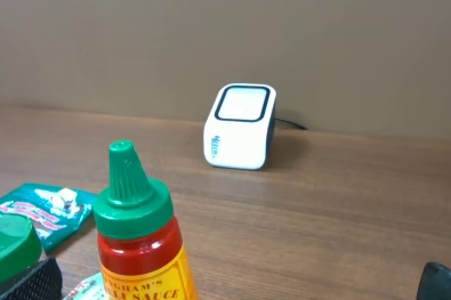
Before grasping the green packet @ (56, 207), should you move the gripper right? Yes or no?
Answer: no
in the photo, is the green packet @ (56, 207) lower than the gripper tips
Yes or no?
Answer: no
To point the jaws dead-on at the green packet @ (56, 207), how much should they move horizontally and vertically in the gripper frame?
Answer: 0.213m to the left, then 0.172m down
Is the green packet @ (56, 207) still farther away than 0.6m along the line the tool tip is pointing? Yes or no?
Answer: no
